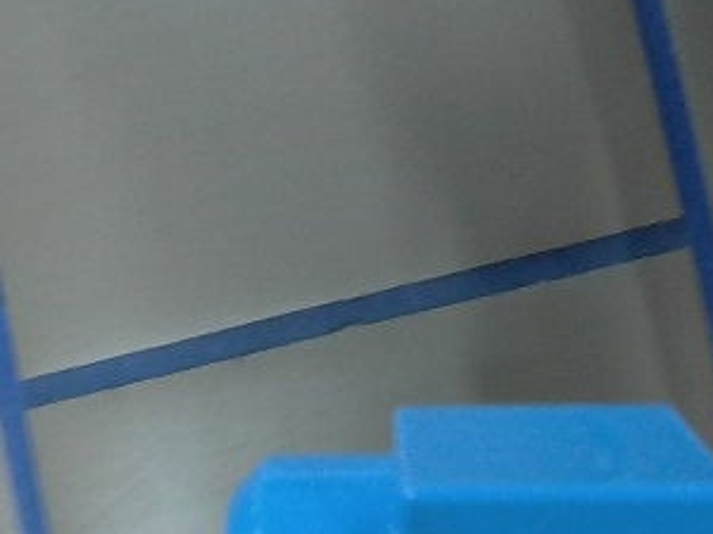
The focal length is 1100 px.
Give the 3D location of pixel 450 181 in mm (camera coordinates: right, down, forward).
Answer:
(32, -29, 375)

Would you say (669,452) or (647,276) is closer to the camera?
(669,452)

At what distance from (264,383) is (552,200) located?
11.6 centimetres

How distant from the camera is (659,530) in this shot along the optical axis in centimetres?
11.5

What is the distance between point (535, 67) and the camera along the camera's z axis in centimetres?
37.2

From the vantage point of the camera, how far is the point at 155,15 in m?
0.381

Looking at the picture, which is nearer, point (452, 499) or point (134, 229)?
point (452, 499)

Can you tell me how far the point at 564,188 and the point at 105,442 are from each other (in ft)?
0.588

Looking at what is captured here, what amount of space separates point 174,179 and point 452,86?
0.101 m

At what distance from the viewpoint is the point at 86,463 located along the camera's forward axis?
1.258 ft

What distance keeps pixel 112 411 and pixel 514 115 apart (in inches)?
6.74

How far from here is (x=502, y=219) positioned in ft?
1.225

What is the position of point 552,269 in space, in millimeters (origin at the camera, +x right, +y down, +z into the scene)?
(67, 1, 373)

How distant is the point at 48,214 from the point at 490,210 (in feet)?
0.500

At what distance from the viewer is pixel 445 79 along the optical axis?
37.4 cm

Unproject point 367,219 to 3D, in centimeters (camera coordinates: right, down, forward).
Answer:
(0.4, -1.6, 37.7)

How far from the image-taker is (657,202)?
37.0 centimetres

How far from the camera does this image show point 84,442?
0.384m

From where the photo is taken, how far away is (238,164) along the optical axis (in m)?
0.379

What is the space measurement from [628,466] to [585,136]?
0.862 feet
